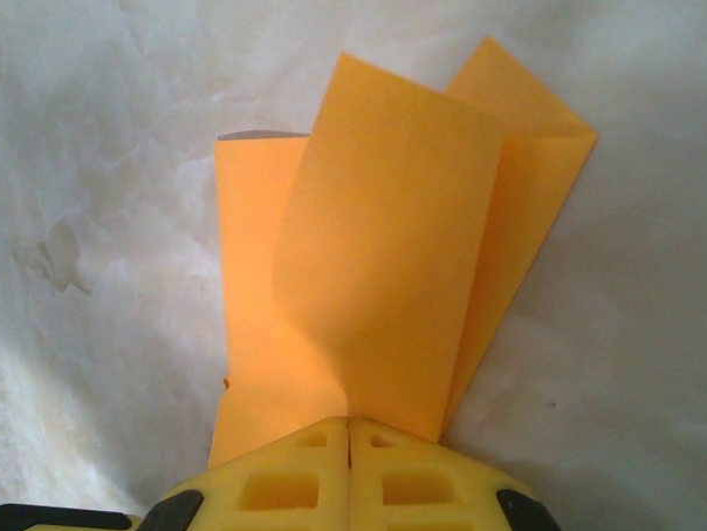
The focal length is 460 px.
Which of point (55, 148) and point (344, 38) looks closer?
point (344, 38)

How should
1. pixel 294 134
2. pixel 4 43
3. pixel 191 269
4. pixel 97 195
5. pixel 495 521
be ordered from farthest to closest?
1. pixel 4 43
2. pixel 97 195
3. pixel 191 269
4. pixel 294 134
5. pixel 495 521

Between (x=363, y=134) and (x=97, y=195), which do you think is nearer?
(x=363, y=134)

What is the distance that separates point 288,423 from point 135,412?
8.6 centimetres

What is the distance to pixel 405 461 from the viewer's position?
72mm

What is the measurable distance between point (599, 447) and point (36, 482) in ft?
1.001

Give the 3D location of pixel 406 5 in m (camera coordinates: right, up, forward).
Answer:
(0.008, 0.039, 0.070)

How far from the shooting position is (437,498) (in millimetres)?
72

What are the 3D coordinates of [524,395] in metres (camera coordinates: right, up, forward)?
(0.026, -0.020, 0.070)

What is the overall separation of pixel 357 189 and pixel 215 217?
47mm

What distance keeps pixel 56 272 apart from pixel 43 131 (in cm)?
5.3

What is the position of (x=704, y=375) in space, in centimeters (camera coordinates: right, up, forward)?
(4.2, -1.3, 5.6)

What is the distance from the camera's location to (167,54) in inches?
4.24

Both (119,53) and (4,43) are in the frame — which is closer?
(119,53)

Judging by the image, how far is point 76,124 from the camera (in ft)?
0.468

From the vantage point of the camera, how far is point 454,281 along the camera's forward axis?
0.229 feet

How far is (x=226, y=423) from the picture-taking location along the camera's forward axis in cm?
11.2

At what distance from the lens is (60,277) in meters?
0.175

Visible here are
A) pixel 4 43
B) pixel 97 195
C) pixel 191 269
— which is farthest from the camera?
pixel 4 43

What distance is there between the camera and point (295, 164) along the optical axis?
0.281 feet

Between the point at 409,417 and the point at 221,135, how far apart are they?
0.071 metres

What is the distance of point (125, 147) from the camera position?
0.127 meters

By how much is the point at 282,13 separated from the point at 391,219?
45 millimetres
